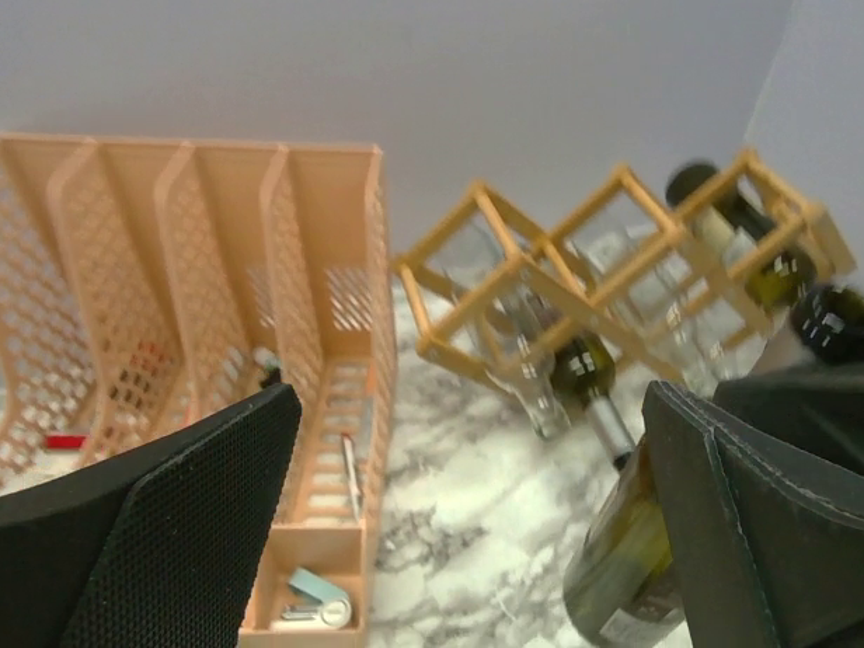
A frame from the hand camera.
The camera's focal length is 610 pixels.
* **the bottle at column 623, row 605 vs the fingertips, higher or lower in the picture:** Lower
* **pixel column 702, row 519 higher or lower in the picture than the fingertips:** Lower
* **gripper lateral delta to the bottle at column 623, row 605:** Right: 7.5 centimetres
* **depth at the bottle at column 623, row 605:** 33.0 centimetres
